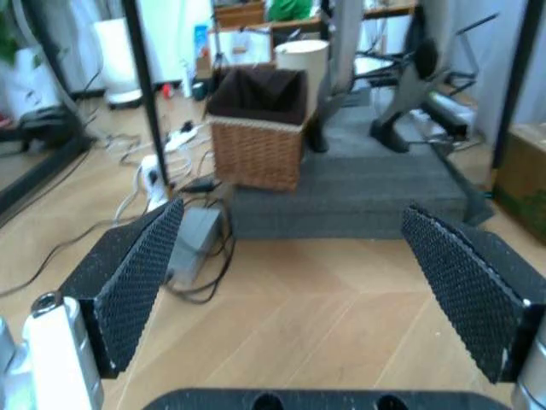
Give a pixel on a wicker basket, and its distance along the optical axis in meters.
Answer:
(256, 128), 0.908 meters

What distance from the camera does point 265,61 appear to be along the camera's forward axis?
2.130m

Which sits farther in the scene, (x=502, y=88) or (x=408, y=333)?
(x=502, y=88)

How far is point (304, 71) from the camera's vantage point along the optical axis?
1.166 meters

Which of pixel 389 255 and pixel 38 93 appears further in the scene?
pixel 38 93

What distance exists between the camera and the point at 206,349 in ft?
2.384

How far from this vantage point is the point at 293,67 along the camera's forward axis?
1.271 metres

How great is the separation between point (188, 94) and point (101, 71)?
657mm

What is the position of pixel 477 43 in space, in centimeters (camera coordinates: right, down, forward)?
(128.2, -76.3, 175.6)

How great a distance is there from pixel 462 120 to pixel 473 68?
83.4 cm

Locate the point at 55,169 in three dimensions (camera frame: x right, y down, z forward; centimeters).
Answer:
(-121.6, -15.2, 155.5)

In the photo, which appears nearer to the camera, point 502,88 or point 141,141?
point 502,88

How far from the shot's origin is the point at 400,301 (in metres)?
0.771

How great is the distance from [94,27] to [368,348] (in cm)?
240.0

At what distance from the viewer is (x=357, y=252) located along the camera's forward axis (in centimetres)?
91.8

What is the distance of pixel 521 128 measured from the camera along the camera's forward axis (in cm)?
96.6

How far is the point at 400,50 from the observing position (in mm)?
2155

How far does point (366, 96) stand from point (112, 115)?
74.92 inches
